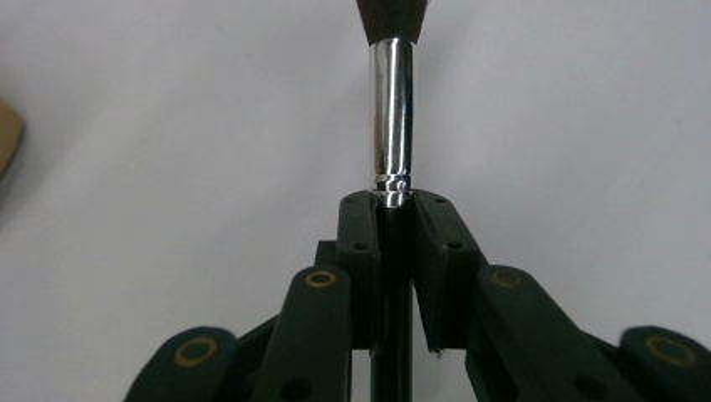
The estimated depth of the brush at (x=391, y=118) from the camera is 89 millimeters.
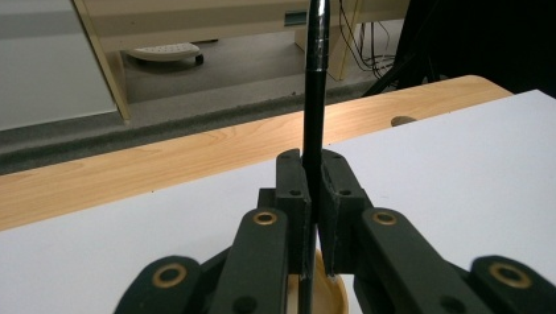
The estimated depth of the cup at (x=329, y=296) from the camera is 143 millimeters.
